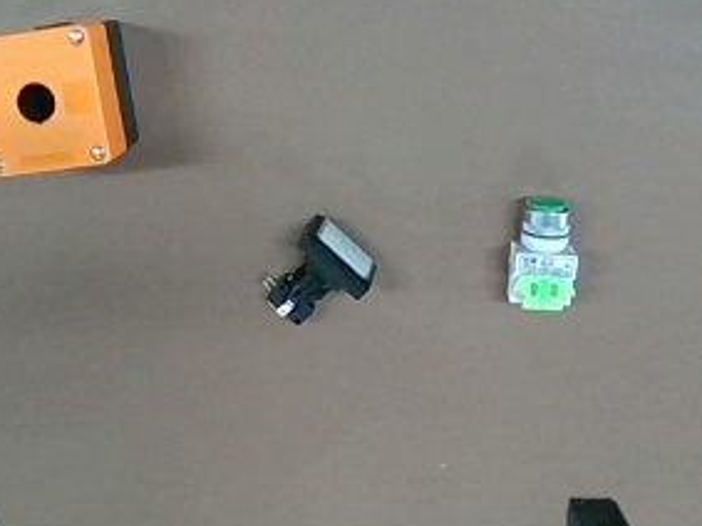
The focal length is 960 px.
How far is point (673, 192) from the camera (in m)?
0.58
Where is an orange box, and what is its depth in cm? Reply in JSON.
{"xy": [53, 95], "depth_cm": 52.4}
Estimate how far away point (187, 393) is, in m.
0.62
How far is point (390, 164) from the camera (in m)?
0.59
